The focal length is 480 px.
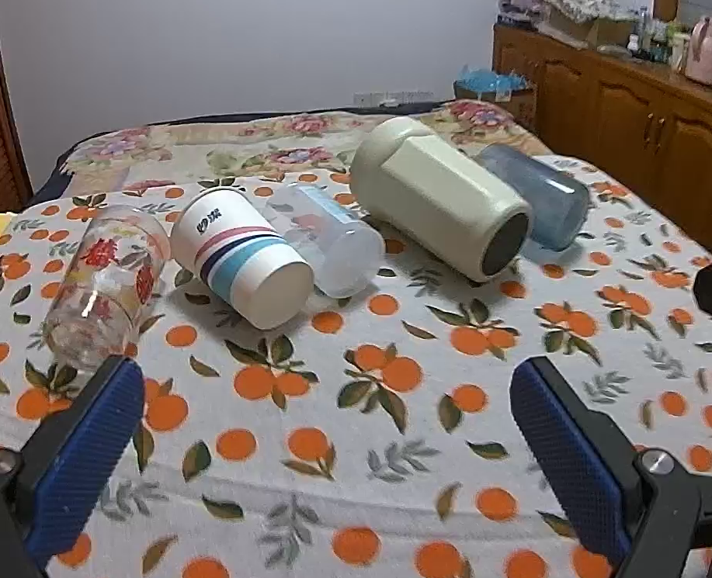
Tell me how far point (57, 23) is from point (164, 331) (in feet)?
6.936

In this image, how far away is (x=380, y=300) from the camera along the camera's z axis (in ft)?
1.098

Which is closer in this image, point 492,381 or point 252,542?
point 252,542

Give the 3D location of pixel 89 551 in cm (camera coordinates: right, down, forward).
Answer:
(-11.9, 12.7, 17.3)

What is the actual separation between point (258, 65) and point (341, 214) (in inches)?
77.64

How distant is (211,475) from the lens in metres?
0.217

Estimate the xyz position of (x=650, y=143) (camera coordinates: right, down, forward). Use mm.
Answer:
(1035, -469, 1375)

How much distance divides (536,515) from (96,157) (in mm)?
1314

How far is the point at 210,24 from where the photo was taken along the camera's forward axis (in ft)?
5.918

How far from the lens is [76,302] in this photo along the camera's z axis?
23.7cm

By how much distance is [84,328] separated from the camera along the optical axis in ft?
0.775

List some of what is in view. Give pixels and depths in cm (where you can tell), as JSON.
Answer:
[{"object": "big cream mug", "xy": [439, 199], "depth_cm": 33.0}, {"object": "orange-print cloth", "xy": [303, 458], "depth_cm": 23.1}, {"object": "clear plastic cup", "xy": [326, 241]}, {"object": "blue translucent cup", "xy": [547, 195], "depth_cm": 36.4}]

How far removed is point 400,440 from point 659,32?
80.99 inches

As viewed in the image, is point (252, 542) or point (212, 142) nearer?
point (252, 542)

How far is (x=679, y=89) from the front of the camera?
118.8cm

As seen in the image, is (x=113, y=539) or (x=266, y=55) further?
(x=266, y=55)

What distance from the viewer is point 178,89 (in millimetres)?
1946

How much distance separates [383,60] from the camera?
83.46 inches
